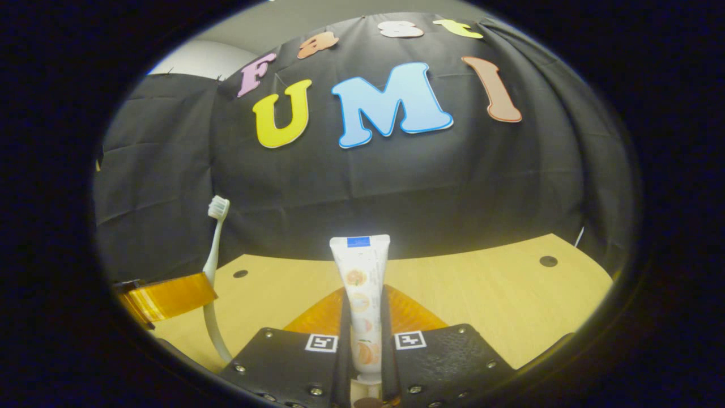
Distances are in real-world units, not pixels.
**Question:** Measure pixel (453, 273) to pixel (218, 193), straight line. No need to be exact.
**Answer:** ~41 inches

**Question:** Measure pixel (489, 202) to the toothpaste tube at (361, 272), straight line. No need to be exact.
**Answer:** ~19 inches

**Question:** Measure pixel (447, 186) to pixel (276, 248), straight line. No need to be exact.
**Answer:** ~27 inches

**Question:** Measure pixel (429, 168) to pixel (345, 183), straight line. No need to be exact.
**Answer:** ~10 inches

